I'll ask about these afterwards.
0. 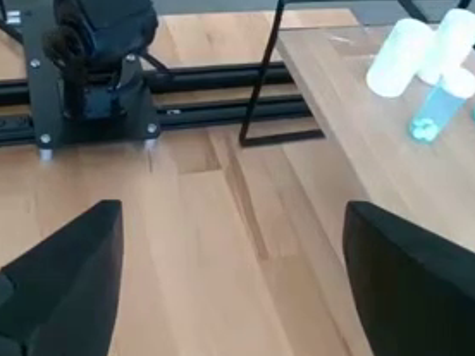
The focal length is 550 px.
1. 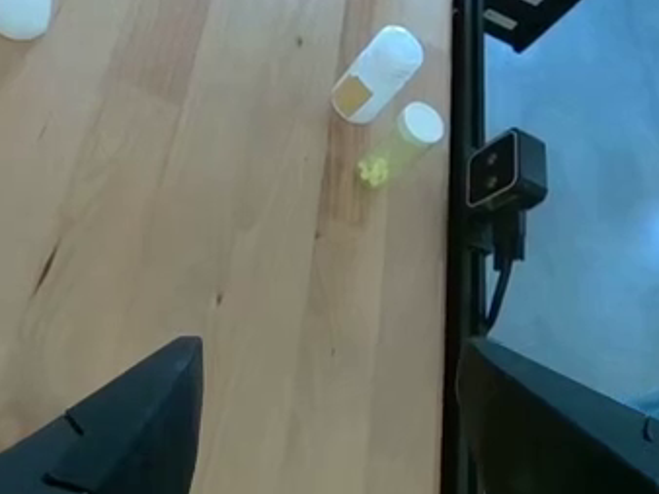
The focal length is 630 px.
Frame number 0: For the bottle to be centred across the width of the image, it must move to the left.
